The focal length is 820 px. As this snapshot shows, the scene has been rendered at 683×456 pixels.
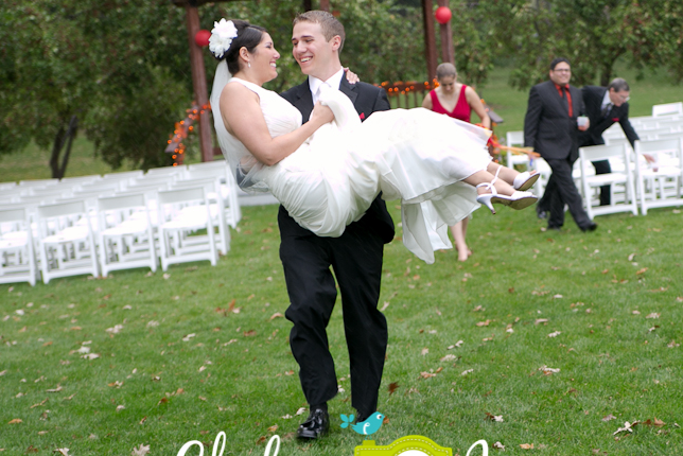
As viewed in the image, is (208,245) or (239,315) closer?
(239,315)

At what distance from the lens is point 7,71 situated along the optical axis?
21779mm

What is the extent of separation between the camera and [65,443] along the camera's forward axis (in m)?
4.92

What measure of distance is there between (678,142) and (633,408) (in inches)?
319

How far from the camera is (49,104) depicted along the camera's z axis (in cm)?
2191

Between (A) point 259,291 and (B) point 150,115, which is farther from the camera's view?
(B) point 150,115

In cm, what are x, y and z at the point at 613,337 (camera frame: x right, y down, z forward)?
(194, 78, 583)

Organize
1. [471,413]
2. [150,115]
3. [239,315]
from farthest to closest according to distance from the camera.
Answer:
[150,115] > [239,315] > [471,413]

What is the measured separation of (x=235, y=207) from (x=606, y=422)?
11.3 m

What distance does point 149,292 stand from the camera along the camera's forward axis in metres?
9.81

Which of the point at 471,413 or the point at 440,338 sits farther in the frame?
the point at 440,338

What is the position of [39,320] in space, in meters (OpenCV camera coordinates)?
(-3.25, 1.00, 8.91)

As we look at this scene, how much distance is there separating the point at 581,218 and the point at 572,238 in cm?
36

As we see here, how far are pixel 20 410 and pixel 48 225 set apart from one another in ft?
24.4

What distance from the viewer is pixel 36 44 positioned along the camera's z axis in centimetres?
2127

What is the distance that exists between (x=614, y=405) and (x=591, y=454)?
66cm

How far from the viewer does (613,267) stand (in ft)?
26.6

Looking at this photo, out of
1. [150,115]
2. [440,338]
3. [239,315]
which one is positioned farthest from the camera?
[150,115]

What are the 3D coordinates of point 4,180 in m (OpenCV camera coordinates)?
(-11.93, -1.67, 29.25)

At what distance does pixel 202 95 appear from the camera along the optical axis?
16987 mm

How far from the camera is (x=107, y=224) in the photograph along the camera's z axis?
1262 cm

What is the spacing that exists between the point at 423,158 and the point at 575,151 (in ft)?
23.7

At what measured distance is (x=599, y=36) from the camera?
76.2 ft
